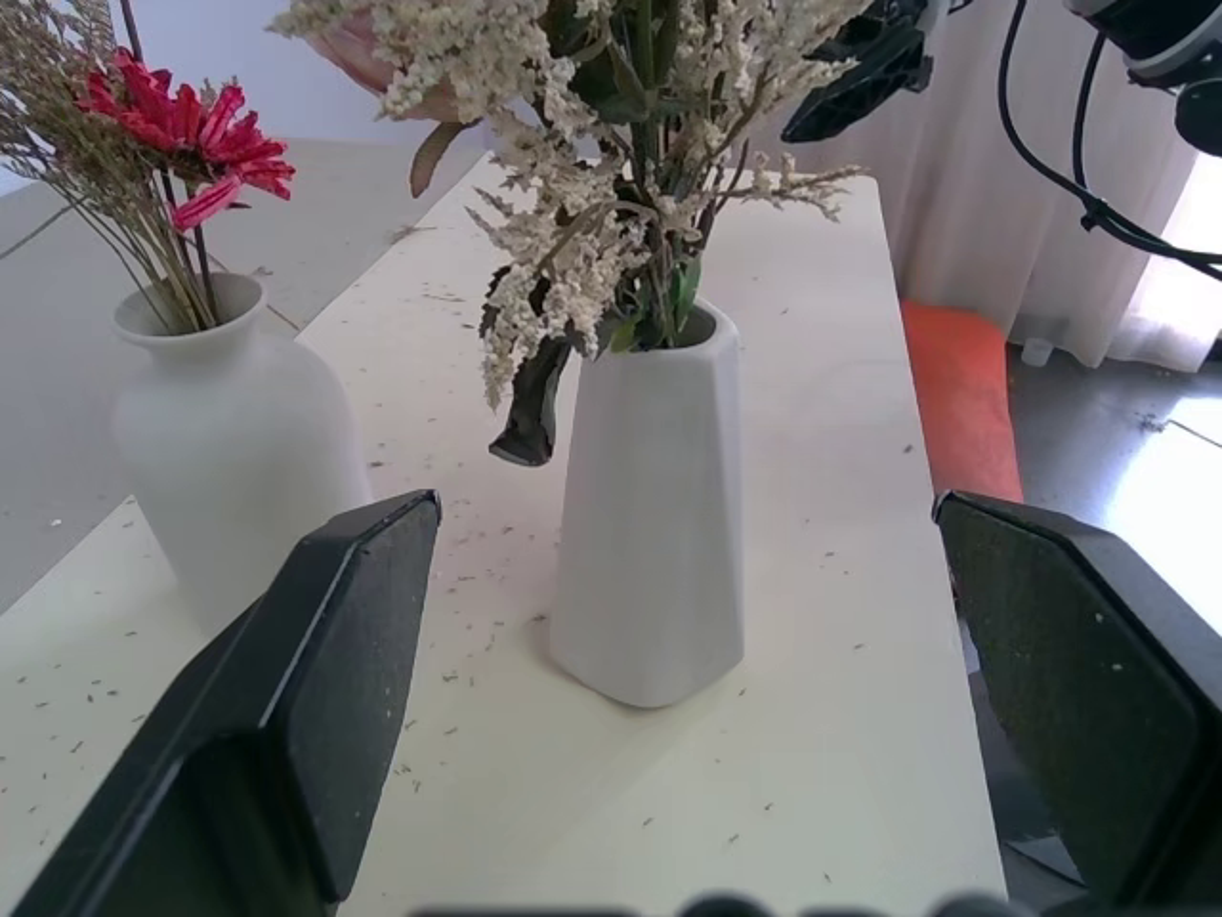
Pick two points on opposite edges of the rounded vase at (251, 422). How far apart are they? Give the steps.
Physical size ~ 7.4 cm
Edges: (128, 486), (337, 378)
Size in the image = sqrt((337 - 128)**2 + (486 - 378)**2) = 235 px
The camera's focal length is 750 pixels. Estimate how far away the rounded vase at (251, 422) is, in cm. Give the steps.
Depth = focal length * physical size / size in the image = 750 * 7.4 / 235 = 23.6 cm
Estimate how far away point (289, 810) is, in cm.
6.3
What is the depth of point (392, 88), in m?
0.123
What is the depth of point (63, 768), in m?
0.259
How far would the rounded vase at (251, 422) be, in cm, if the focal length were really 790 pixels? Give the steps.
Depth = focal length * physical size / size in the image = 790 * 7.4 / 235 = 24.9 cm
